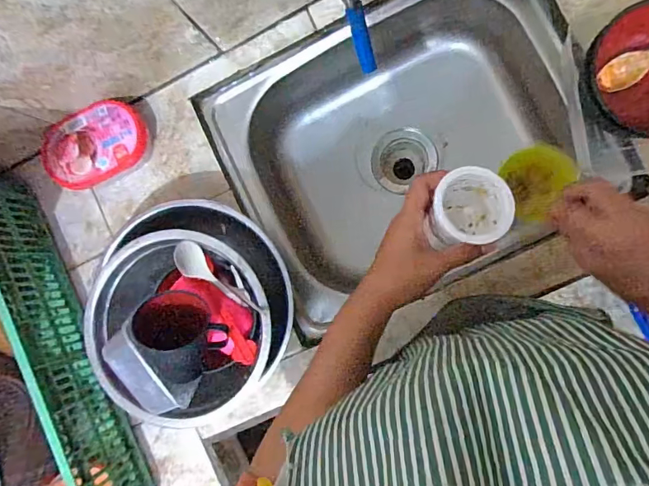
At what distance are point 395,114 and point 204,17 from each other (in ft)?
1.134

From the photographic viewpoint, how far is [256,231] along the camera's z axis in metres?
0.570

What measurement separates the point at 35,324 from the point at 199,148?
0.320 metres

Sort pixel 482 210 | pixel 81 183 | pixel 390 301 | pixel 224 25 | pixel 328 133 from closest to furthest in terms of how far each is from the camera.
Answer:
1. pixel 390 301
2. pixel 482 210
3. pixel 224 25
4. pixel 81 183
5. pixel 328 133

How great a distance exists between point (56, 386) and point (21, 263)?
18.1 cm

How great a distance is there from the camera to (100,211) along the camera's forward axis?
2.288 ft

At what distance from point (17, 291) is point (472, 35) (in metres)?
0.738

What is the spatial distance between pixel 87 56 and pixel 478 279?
549mm

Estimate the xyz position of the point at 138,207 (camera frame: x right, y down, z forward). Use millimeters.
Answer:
(-276, -52, 687)

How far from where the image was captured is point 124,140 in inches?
24.79

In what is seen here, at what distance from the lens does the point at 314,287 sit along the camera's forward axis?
66.7 cm

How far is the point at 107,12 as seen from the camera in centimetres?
49.0

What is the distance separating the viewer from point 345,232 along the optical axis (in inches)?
32.27

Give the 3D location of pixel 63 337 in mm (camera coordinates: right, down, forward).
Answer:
(-368, 133, 656)

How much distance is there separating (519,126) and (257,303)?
485 millimetres

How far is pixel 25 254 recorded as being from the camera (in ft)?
2.153

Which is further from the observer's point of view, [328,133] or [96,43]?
[328,133]

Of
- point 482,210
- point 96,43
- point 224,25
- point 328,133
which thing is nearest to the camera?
point 482,210

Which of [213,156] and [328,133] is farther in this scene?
[328,133]

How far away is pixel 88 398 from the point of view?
65.4cm

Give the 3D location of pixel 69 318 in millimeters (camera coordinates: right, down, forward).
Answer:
(-378, 112, 689)

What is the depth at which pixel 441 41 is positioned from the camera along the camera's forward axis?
2.395 ft

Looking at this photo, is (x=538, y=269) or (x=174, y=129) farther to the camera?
(x=174, y=129)
